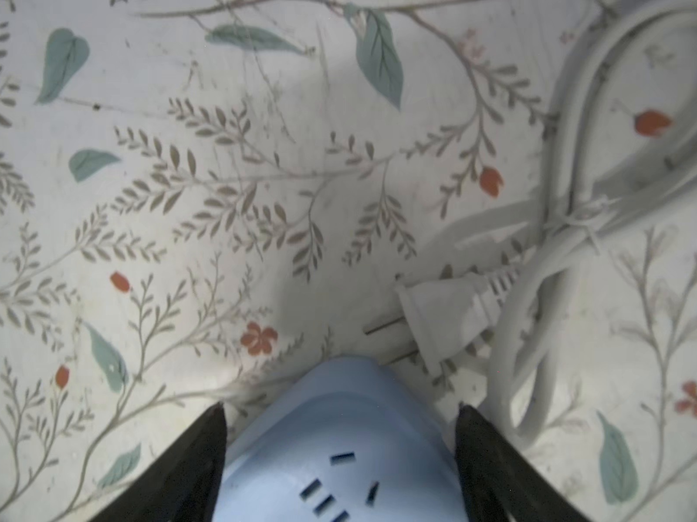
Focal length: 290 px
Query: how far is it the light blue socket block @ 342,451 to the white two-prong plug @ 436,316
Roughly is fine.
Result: 6 cm
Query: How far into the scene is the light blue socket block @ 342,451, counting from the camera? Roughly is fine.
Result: 9 cm
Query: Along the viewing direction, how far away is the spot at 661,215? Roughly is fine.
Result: 11 cm
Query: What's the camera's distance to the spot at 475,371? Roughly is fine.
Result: 12 cm
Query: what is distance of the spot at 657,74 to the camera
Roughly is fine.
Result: 10 cm
